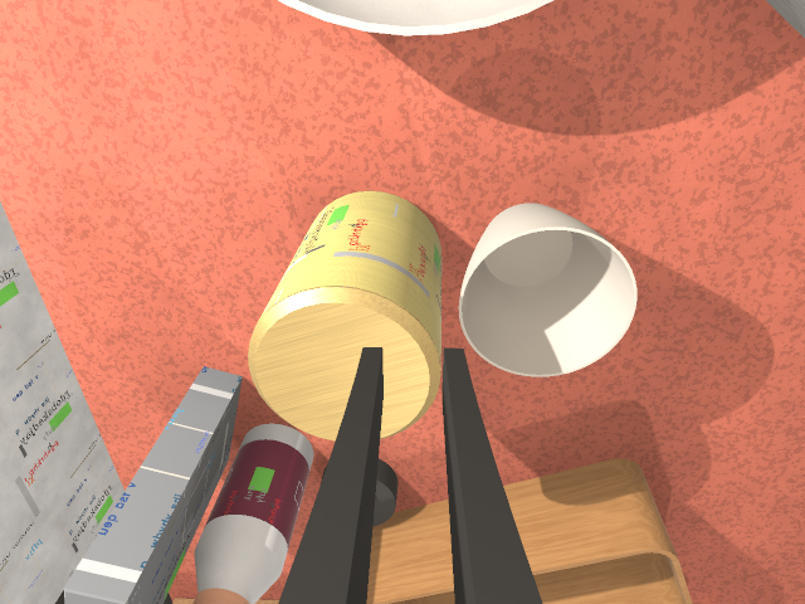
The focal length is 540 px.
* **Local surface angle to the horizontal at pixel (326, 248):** 90°
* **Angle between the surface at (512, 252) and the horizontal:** 0°
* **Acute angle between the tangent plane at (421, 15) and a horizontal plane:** 74°
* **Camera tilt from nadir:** 31°
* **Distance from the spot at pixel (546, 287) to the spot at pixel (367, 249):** 121 mm
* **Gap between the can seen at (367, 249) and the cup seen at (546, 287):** 8 mm
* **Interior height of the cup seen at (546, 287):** 62 mm
